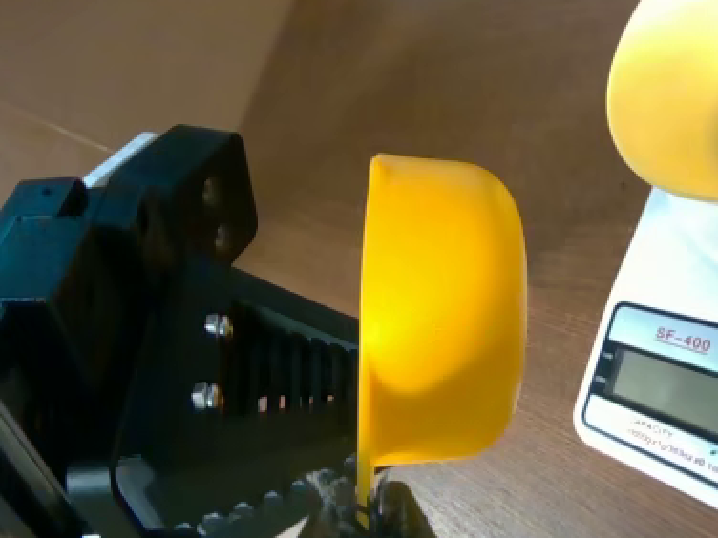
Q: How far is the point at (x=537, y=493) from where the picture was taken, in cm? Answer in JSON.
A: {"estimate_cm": 28.5}
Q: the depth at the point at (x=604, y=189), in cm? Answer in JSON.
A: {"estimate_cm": 32.0}
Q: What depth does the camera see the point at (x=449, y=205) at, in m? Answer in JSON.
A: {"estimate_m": 0.104}
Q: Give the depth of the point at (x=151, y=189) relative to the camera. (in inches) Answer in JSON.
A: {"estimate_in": 5.8}
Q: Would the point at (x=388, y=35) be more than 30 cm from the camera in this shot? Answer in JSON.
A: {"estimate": true}
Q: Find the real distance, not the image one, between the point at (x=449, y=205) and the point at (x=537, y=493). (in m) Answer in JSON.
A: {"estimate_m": 0.225}
